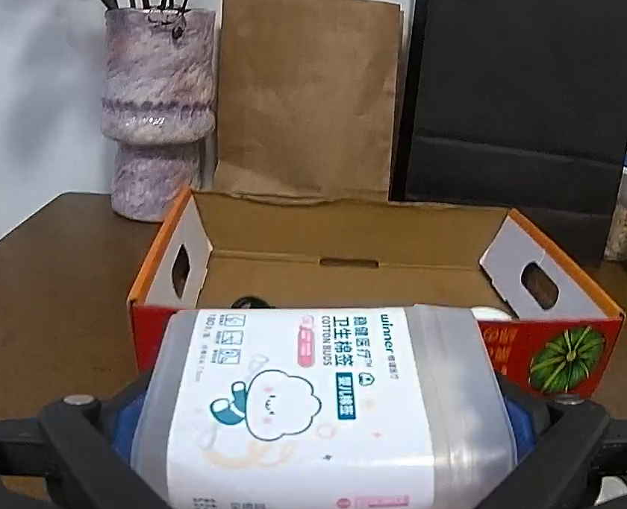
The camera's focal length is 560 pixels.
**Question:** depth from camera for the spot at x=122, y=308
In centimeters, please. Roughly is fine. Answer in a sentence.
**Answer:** From where the picture was taken, the spot at x=122, y=308 is about 43 cm away.

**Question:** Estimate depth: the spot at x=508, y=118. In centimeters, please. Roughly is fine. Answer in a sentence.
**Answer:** The spot at x=508, y=118 appears at a camera distance of 54 cm.

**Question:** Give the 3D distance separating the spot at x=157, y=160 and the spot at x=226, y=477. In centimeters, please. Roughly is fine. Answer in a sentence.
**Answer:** The distance of the spot at x=157, y=160 from the spot at x=226, y=477 is about 53 cm.

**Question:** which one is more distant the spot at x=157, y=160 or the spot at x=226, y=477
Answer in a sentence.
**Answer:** Of the spot at x=157, y=160 and the spot at x=226, y=477, the more remote from the camera is the spot at x=157, y=160.

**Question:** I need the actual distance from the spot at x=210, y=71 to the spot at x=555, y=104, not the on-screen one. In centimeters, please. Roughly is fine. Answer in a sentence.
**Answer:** Going straight from the spot at x=210, y=71 to the spot at x=555, y=104 covers 37 cm.

